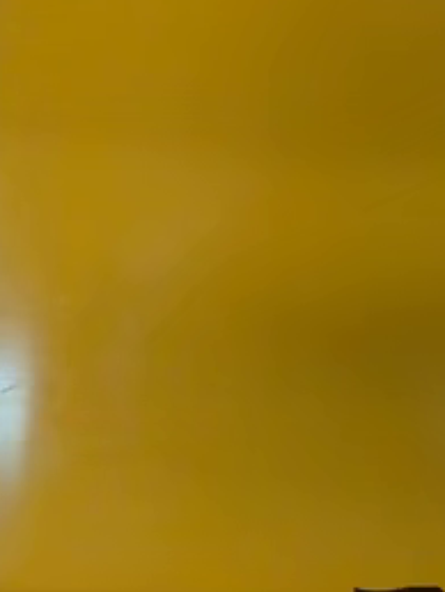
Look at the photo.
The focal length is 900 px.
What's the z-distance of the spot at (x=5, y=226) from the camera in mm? 219 mm, roughly.
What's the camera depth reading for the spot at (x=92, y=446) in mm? Somewhere near 254 mm.
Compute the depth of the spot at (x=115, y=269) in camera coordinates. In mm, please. 227 mm or so.
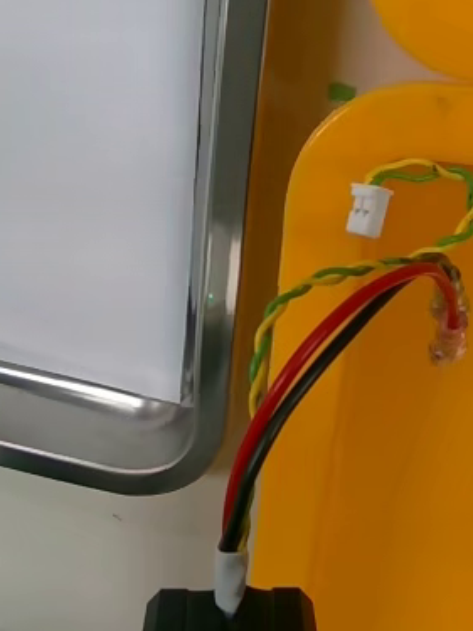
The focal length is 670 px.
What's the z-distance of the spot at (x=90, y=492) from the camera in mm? 282 mm, roughly.
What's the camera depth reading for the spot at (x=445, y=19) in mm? Somewhere near 118 mm.
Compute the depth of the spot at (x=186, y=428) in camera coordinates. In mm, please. 227 mm or so.
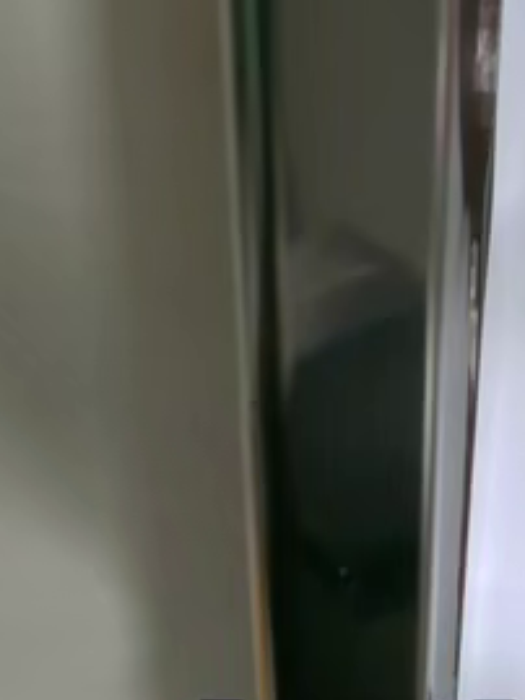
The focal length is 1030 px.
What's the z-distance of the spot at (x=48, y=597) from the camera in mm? 125 mm, roughly.
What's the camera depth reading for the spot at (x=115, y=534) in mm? Somewhere near 122 mm.
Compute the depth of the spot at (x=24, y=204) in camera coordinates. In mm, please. 101 mm or so.
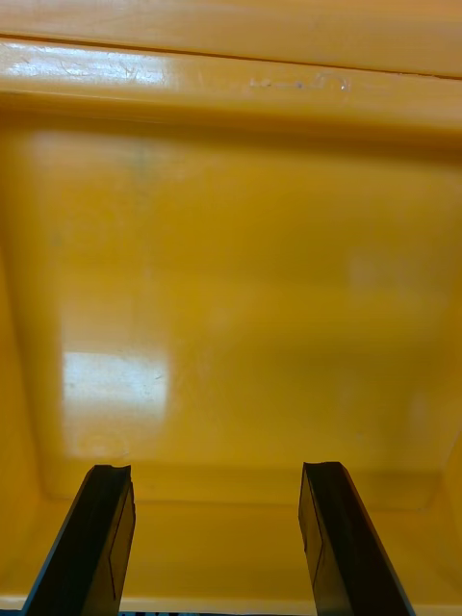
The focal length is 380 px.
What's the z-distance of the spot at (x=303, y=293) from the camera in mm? 221 mm, roughly.
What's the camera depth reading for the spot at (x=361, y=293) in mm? Somewhere near 221 mm.
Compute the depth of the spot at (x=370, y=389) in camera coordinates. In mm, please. 249 mm or so.
